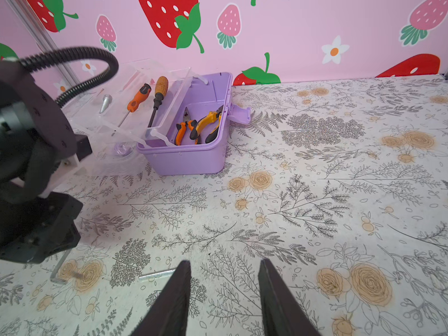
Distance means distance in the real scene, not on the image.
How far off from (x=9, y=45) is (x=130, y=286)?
80.6 centimetres

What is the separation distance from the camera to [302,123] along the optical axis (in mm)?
403

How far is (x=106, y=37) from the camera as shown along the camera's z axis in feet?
1.999

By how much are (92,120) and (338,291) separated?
1.344 ft

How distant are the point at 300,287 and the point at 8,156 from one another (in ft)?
0.935

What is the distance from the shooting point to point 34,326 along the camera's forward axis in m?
0.243

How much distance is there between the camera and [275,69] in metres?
0.548

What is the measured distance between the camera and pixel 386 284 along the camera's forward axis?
0.205 m

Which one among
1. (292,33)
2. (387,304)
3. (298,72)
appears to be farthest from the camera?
(298,72)

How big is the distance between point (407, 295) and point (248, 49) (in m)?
0.568

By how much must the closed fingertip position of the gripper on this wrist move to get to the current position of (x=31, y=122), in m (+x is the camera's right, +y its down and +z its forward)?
(-0.128, -0.077, 0.031)

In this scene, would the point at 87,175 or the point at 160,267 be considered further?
the point at 87,175

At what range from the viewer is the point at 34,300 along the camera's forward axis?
0.866 ft

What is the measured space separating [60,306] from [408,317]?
0.403 metres

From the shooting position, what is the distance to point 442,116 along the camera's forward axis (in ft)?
1.125

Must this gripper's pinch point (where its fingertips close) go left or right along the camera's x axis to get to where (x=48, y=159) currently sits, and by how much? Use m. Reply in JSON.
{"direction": "left", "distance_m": 0.132}

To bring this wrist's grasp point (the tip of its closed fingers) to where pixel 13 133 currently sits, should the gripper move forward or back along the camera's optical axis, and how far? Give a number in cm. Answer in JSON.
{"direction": "forward", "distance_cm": 3.0}

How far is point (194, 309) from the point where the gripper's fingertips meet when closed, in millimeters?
169

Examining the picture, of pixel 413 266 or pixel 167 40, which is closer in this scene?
pixel 413 266

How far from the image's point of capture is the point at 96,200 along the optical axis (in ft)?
1.196

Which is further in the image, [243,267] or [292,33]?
[292,33]

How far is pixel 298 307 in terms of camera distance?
0.066 meters

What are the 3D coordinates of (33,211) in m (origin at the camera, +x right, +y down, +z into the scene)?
(-0.194, 0.041, 0.194)

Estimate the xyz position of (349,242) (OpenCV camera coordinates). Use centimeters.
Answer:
(15.9, 8.8, 23.8)

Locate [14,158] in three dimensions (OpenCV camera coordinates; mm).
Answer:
(-145, -6, 132)

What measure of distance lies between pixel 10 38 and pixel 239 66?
0.713 meters

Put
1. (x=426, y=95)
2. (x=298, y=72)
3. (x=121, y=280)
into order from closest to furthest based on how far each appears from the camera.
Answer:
(x=121, y=280)
(x=426, y=95)
(x=298, y=72)
